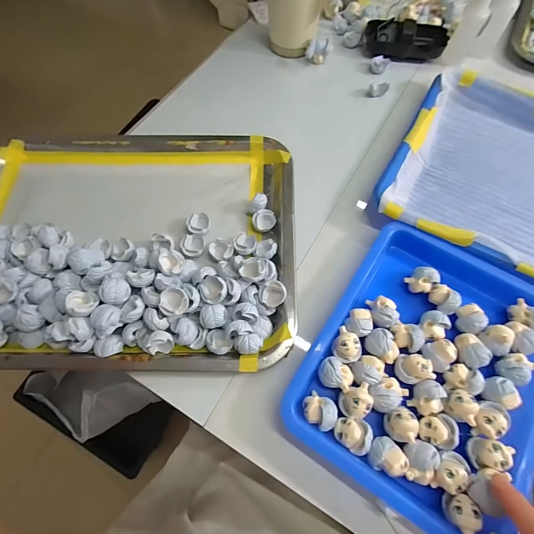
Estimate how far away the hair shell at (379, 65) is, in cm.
42.7
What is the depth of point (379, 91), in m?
0.399
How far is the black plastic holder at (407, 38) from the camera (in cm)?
42.8
